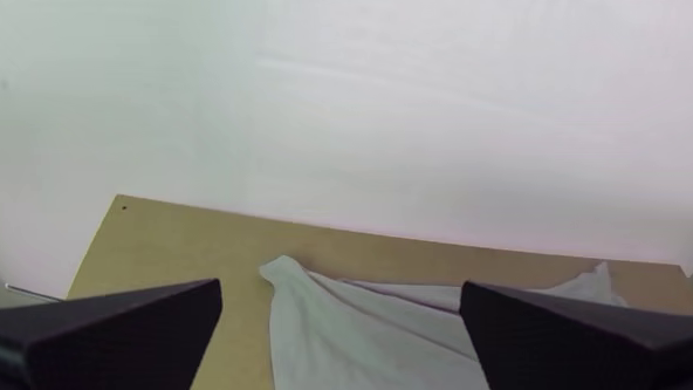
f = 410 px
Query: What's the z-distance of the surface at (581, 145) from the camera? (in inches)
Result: 22.0 in or so.
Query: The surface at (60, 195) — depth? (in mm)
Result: I'd say 557 mm.
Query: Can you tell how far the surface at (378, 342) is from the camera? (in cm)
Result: 47.5 cm, roughly.
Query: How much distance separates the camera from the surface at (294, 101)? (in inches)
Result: I'd say 19.3 in.
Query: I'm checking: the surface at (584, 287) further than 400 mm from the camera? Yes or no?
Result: yes
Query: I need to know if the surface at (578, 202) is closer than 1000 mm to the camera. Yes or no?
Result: yes
